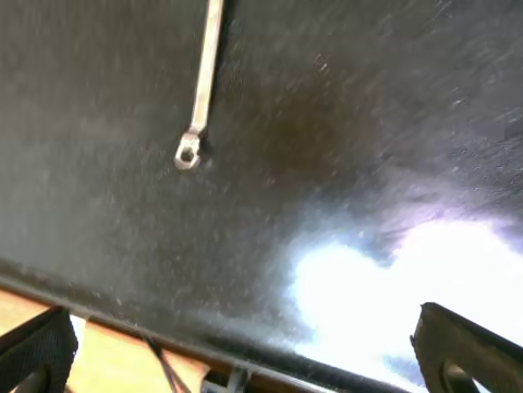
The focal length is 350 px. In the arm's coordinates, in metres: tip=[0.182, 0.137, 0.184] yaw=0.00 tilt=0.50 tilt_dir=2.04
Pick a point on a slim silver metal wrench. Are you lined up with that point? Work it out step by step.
Slim silver metal wrench: pixel (205, 76)
Where the gripper would land: (306, 240)
Error right in the image ≈ -0.081 m
Error up in the image ≈ 0.125 m
Image right, in the arm's axes = (cos(yaw), sin(yaw)) = (cos(0.00), sin(0.00)) = (1.000, 0.000)
Image up, in the arm's axes = (-sin(yaw), cos(yaw)) = (0.000, 1.000)
Move = error right * image right + error up * image up = -0.081 * (1.000, 0.000) + 0.125 * (0.000, 1.000) = (-0.081, 0.125) m
Goal = tip + move = (0.182, 0.137) + (-0.081, 0.125) = (0.101, 0.262) m
Distance to move = sqrt((-0.081)^2 + 0.125^2) = 0.149 m
Lined up (within 0.02 m)? 0.149 >= 0.02, so no
